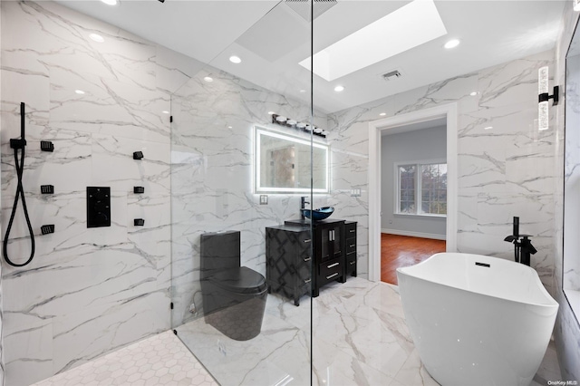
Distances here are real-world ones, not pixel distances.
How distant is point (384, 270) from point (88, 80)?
4092 millimetres

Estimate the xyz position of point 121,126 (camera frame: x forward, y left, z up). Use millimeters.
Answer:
(1950, 1345, 533)

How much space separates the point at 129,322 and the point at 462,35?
11.9 ft

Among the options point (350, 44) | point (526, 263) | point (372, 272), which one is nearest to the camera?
point (526, 263)

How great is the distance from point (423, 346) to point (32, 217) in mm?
2718

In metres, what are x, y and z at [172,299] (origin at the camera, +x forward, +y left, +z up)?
(2.22, 1.07, -0.97)

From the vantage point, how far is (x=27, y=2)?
159 centimetres

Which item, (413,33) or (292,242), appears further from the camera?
(413,33)

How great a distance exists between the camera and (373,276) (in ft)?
11.1

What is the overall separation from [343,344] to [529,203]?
2.20 meters

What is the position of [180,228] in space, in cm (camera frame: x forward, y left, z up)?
(211, 94, -31)

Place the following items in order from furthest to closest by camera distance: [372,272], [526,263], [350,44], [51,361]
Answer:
1. [372,272]
2. [350,44]
3. [526,263]
4. [51,361]

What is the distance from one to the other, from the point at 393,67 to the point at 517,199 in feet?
5.90

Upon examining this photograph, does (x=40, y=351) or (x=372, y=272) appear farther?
(x=372, y=272)

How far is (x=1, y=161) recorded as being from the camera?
1508 mm

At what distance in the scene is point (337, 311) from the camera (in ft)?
8.47

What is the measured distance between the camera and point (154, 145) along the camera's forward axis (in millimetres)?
2121

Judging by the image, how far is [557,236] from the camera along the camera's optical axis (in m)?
1.91

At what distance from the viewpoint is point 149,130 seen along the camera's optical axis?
2.10m

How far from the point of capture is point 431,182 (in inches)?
247

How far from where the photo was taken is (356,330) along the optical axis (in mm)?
2205

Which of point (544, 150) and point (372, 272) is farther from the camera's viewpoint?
point (372, 272)

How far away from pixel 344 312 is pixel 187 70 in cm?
289
